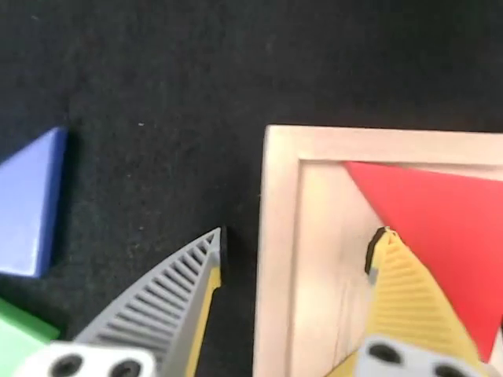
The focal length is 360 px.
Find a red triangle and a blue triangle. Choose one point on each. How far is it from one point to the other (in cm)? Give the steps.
Red triangle: at (441, 228), depth: about 12.1 cm
Blue triangle: at (31, 204), depth: about 10.4 cm
Gap in the image plane: about 12.9 cm
Depth gap = 12.1 - 10.4 = 1.7 cm
Total distance = sqrt(gap in the image plane^2 + depth gap^2) = sqrt(12.9^2 + 1.7^2) = 13.0 cm
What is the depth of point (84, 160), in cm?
11.2
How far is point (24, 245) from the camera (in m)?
0.107
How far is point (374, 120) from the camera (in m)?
0.117
